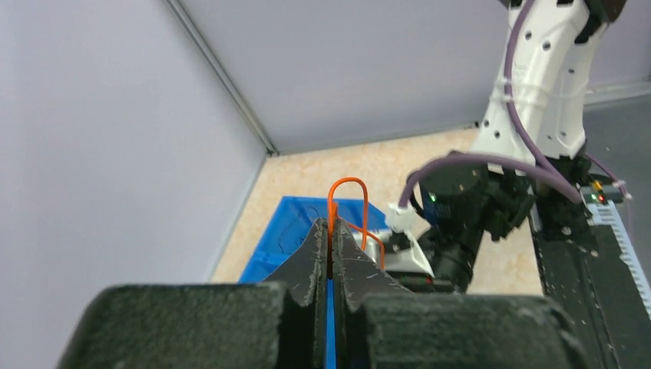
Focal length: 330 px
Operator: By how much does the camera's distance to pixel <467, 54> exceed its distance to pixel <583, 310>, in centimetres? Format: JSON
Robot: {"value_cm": 27.7}
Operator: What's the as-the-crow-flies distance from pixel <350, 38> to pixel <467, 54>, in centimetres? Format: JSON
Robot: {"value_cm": 27.7}
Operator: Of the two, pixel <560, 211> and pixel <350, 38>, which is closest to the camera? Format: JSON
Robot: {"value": "pixel <560, 211>"}
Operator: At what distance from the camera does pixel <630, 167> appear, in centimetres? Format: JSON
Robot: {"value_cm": 60.8}
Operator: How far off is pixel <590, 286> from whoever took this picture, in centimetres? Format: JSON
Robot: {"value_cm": 50.7}
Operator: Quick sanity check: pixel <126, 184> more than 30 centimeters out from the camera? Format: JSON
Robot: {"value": true}
